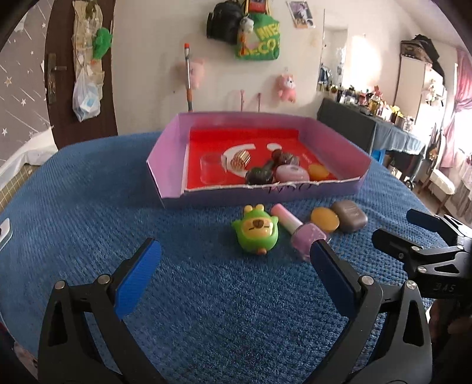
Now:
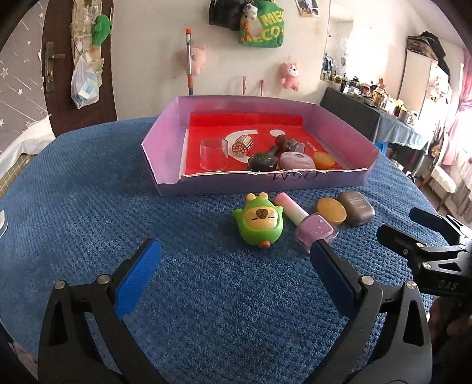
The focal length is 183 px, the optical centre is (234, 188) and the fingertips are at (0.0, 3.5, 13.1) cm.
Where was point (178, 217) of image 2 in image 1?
[181, 228]
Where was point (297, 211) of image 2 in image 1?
[291, 221]
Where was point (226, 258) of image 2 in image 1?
[226, 265]
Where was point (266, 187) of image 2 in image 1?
[263, 199]
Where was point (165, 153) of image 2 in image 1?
[168, 168]
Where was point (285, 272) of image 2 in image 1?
[281, 277]
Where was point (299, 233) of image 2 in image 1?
[294, 241]
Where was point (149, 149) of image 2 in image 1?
[153, 165]
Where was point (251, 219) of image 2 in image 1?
[249, 229]
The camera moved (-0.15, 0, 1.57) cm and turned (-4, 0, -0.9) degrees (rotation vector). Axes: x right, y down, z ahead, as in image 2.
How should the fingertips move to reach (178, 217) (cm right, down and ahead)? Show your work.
In image 1: (181, 228)
Lens distortion: small
Without the rotation = (181, 228) rotated by (4, 0, 0.9) degrees = (181, 214)
Shift in x = 181 - 178 = 3 px, too small to triangulate
Estimated depth ≈ 18.0 cm
Right of the camera ≈ -5.7 cm
Down from the camera ≈ 2.9 cm
From the fingertips = (right, down, depth) - fingertips = (-5.7, 2.9, 18.0) - (0.0, 3.5, 13.1) = (-5.7, -0.6, 4.9) cm
Between the fingers? no
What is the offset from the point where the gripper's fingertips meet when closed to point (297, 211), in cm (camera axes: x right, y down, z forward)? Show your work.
In image 1: (291, 221)
Lens distortion: small
Without the rotation = (291, 221) rotated by (4, 0, 0.9) degrees = (290, 209)
Shift in x = 290 - 297 = -7 px, too small to triangulate
Estimated depth ≈ 17.8 cm
Right of the camera ≈ 6.4 cm
Down from the camera ≈ 2.3 cm
From the fingertips = (right, down, depth) - fingertips = (6.4, 2.3, 17.8) - (0.0, 3.5, 13.1) = (6.4, -1.2, 4.7) cm
Between the fingers? no
